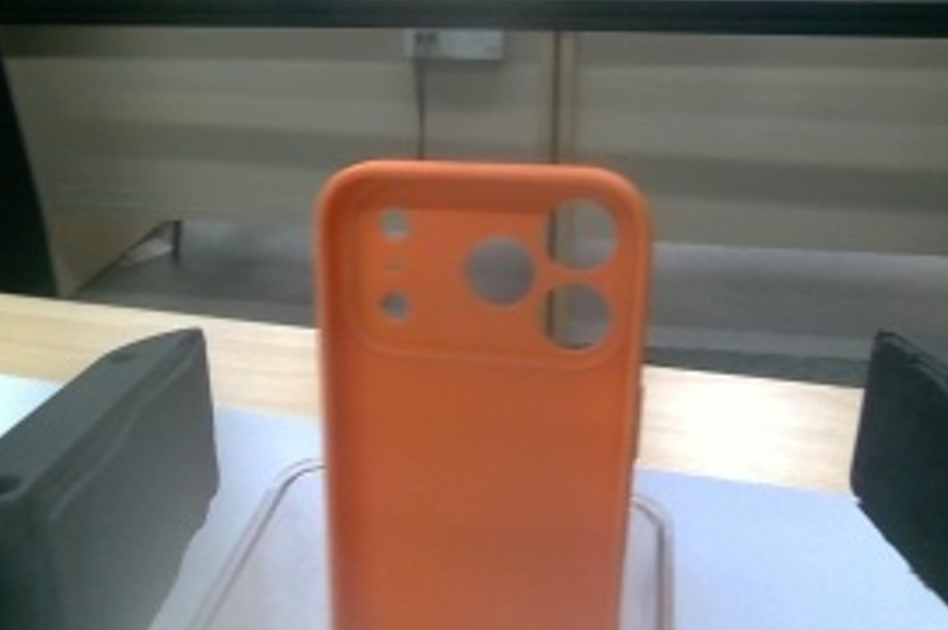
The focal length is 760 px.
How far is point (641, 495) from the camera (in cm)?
29.0
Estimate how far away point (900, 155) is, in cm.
127.6
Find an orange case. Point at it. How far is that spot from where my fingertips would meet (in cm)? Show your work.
Where the fingertips would meet: at (527, 361), depth ≈ 11.2 cm
Orange case: at (480, 418), depth ≈ 18.5 cm
Forward = object depth - fingertip depth = 18.5 - 11.2 = 7.3 cm
Right of the fingertips ≈ -0.5 cm
Down from the fingertips ≈ 1.8 cm
Distance = √(forward² + right² + down²) = √(7.3² + (-0.5)² + 1.8²) = 7.5 cm
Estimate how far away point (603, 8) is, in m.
0.882
